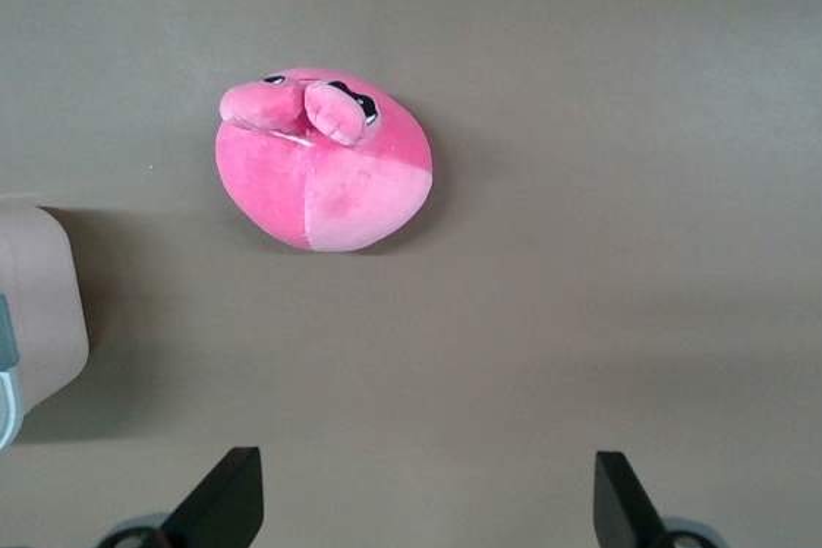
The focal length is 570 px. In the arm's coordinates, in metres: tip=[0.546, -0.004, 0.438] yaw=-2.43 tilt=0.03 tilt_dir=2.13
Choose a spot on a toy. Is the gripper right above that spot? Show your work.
Toy: at (324, 160)
Where the gripper would land: (460, 254)
Gap right in the image: about -0.101 m
Gap up in the image: about 0.095 m
Image right, in the arm's axes = (cos(yaw), sin(yaw)) = (cos(-2.43), sin(-2.43)) = (-0.757, -0.653)
Image up, in the arm's axes = (-sin(yaw), cos(yaw)) = (0.653, -0.757)
Move = gap right * image right + gap up * image up = -0.101 * (-0.757, -0.653) + 0.095 * (0.653, -0.757) = (0.138, -0.006) m
Target = tip + move = (0.546, -0.004) + (0.138, -0.006) = (0.684, -0.010) m
Length of the move = sqrt(0.138^2 + (-0.006)^2) = 0.138 m
Lined up (within 0.02 m)? 0.138 >= 0.02, so no
